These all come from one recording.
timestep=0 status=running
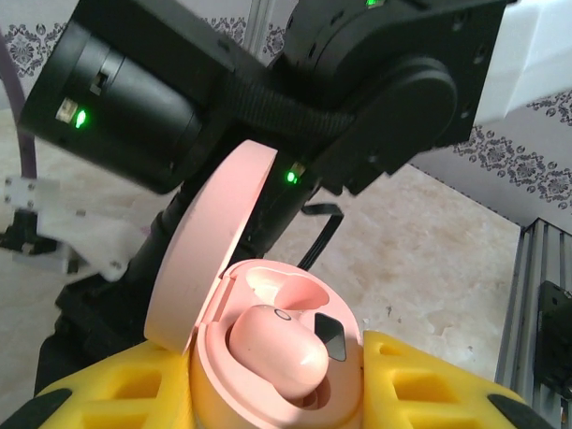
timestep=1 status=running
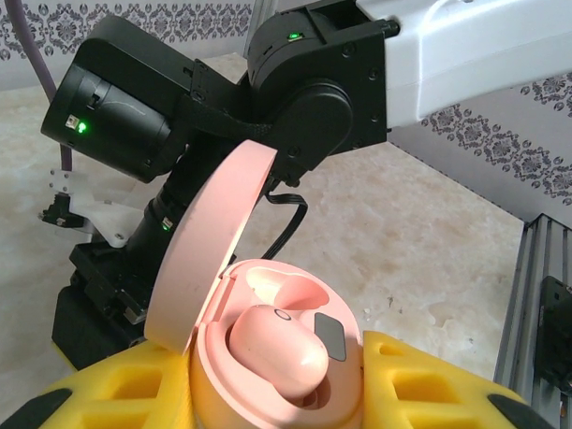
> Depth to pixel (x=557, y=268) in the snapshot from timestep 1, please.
59.1 centimeters
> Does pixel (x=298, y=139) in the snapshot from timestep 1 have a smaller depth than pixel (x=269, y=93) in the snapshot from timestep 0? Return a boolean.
false
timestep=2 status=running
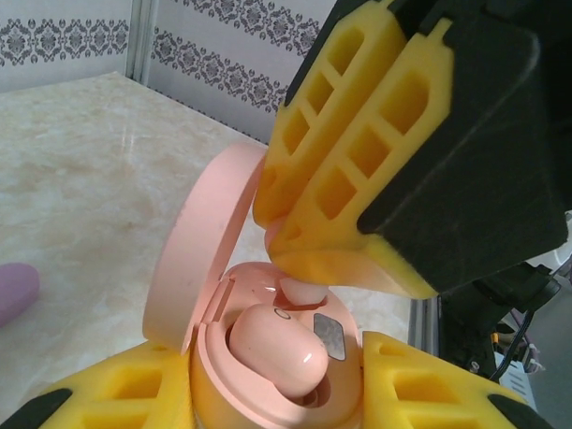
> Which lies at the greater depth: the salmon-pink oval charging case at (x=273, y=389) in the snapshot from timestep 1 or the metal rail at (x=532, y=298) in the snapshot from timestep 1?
the metal rail
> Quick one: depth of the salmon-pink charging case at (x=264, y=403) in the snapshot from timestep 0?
6.6 centimeters
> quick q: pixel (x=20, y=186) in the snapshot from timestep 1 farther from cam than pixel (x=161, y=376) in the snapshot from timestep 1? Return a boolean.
true
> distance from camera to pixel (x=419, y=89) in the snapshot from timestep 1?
18.0 centimeters
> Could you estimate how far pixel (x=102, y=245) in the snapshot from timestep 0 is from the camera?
19.1 centimeters
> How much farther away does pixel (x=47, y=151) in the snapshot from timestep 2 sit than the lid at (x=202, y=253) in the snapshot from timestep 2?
43.0 centimeters
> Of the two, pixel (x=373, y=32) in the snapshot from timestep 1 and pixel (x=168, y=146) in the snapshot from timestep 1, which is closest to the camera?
pixel (x=373, y=32) in the snapshot from timestep 1
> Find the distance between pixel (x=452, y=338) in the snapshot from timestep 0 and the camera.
42.6 centimeters
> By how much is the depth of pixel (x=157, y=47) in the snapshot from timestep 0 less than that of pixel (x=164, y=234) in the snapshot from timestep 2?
32.9 centimeters
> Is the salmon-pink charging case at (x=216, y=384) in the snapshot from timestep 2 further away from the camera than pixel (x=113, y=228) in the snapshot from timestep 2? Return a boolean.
false
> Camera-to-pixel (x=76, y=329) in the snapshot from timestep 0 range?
17.2 centimeters
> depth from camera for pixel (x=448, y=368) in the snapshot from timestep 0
7.2 centimeters
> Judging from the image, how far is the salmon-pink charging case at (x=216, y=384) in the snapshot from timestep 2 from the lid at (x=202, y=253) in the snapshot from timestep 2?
2.5 centimeters
